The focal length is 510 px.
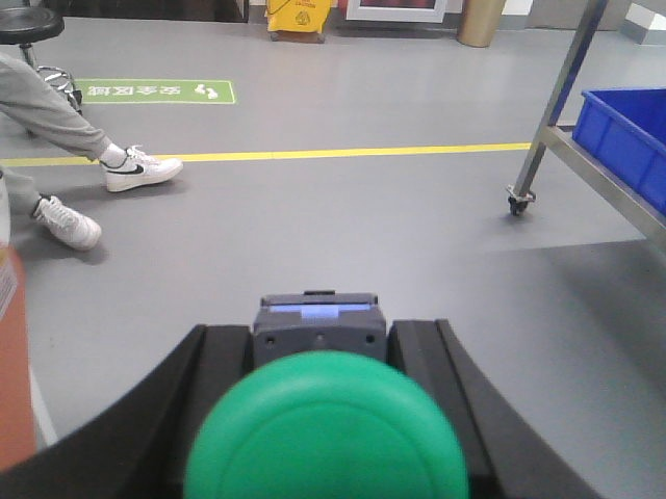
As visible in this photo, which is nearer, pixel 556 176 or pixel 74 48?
pixel 556 176

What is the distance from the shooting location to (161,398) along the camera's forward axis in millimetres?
87

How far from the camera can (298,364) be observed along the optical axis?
8.2cm

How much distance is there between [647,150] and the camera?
4.554 feet

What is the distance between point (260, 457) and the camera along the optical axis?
0.074 meters

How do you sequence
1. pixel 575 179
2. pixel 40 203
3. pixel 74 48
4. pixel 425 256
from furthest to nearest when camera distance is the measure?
pixel 74 48 → pixel 575 179 → pixel 425 256 → pixel 40 203

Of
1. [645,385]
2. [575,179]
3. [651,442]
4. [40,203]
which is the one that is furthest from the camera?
[575,179]

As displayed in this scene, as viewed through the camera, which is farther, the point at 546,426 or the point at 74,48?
the point at 74,48

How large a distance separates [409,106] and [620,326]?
150.9 cm

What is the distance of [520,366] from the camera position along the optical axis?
4.609 feet

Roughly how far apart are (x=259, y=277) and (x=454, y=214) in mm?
803

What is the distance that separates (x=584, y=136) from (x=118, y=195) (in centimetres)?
156.2

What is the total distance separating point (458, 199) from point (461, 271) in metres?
0.430

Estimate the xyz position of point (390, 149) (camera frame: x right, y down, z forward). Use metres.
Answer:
(0.313, -0.346, 2.288)

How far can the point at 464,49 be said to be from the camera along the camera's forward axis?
346.0cm

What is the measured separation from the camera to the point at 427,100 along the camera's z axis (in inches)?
108.30

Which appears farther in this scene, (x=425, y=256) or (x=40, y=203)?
(x=425, y=256)

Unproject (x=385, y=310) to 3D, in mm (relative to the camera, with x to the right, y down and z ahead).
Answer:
(192, 247, 1514)

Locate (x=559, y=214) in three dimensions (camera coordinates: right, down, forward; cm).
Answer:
(92.4, -4.7, 200.3)

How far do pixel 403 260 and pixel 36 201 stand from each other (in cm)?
113.9

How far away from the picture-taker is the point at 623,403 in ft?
4.396

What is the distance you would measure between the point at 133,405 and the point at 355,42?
11.501ft

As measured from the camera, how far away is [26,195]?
1.498 metres
